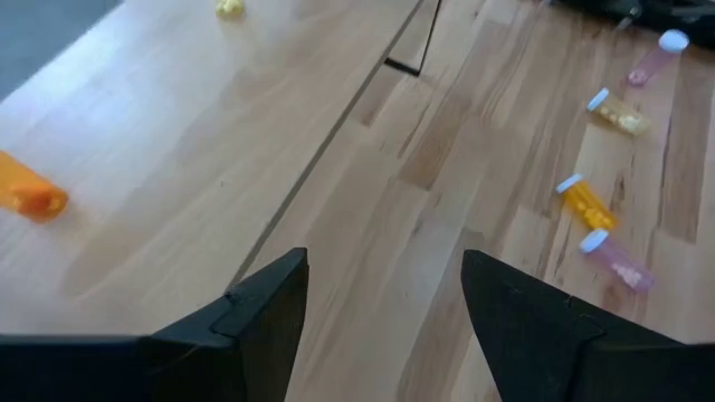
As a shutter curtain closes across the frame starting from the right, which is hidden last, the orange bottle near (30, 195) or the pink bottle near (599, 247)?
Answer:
the orange bottle
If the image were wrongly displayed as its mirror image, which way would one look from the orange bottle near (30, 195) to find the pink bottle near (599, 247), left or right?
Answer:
left
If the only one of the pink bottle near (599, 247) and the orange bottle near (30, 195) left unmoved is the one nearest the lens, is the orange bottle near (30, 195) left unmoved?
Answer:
yes
